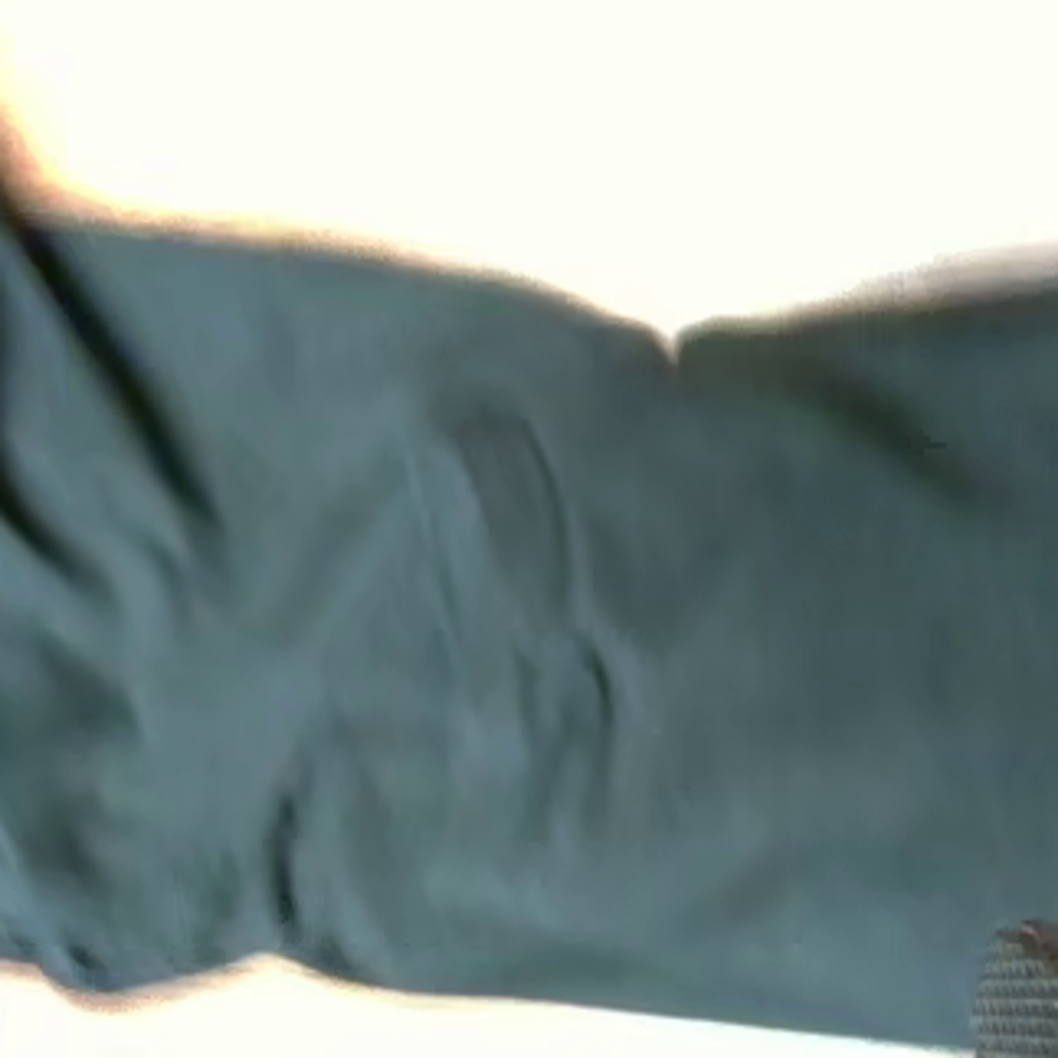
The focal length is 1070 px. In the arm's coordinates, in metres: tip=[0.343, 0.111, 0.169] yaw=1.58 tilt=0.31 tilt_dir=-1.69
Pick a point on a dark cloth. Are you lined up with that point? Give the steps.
Dark cloth: pixel (434, 640)
Where the gripper would land: (711, 459)
Gap right in the picture ≈ -0.072 m
Gap up in the picture ≈ -0.058 m
Picture right, in the arm's axes = (cos(yaw), sin(yaw)) = (cos(1.58), sin(1.58)) = (-0.009, 1.000)
Picture up, in the arm's axes = (-sin(yaw), cos(yaw)) = (-1.000, -0.009)
Move = gap right × picture right + gap up × picture up = -0.072 × (-0.009, 1.000) + (-0.058) × (-1.000, -0.009) = (0.059, -0.071) m
Goal = tip + move = (0.343, 0.111) + (0.059, -0.071) = (0.402, 0.040) m
Length of the move = √(0.059² + (-0.071)²) = 0.092 m
Lined up (within 0.02 m)? 0.092 ≥ 0.02, so no
